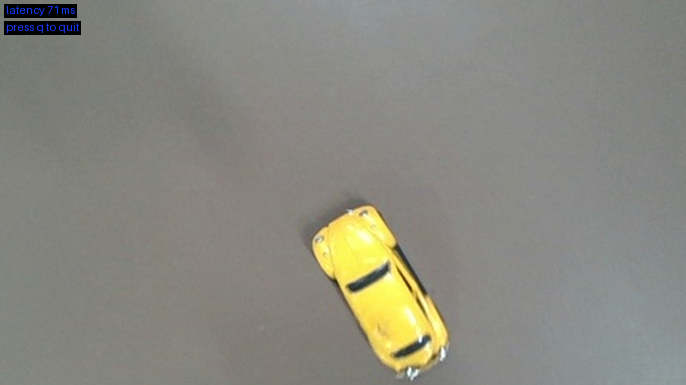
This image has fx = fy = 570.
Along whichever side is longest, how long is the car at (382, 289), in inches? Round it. It measures roughly 4 in.
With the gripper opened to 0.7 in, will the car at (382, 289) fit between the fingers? No
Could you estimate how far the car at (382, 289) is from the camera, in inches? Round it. Approximately 13 in.
